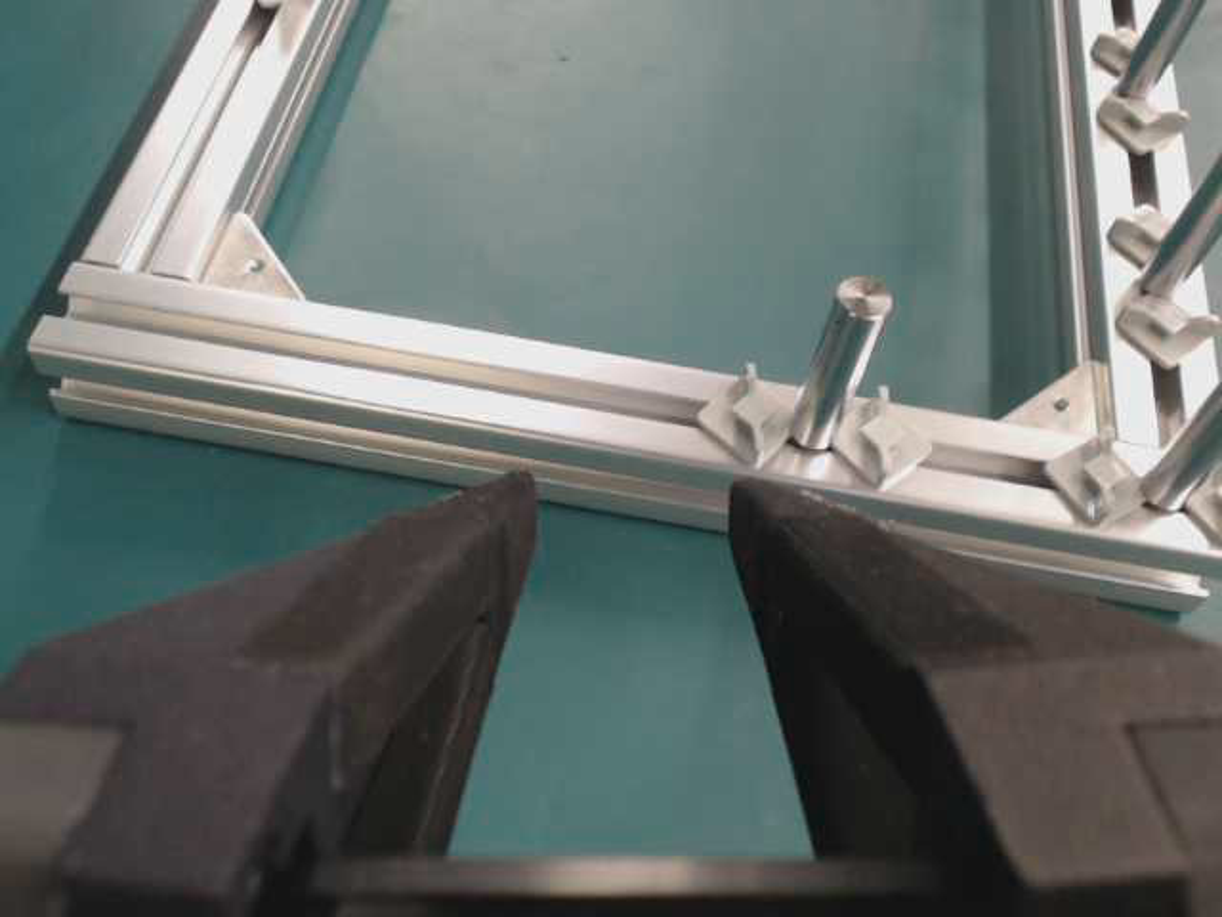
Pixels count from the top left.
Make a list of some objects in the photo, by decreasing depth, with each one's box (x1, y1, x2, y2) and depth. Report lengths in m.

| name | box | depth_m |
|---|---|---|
| metal angle bracket | [1090, 27, 1140, 76] | 0.392 |
| metal angle bracket | [1098, 94, 1190, 155] | 0.370 |
| metal angle bracket | [1107, 204, 1170, 267] | 0.347 |
| metal angle bracket | [200, 212, 306, 300] | 0.335 |
| metal angle bracket | [1117, 285, 1222, 369] | 0.329 |
| metal cylindrical rod | [1140, 155, 1222, 298] | 0.317 |
| aluminum profile frame | [29, 0, 1222, 611] | 0.311 |
| metal angle bracket | [697, 363, 792, 468] | 0.304 |
| metal angle bracket | [832, 386, 932, 489] | 0.302 |
| metal angle bracket | [1044, 437, 1144, 525] | 0.299 |
| metal cylindrical rod | [790, 277, 894, 451] | 0.262 |

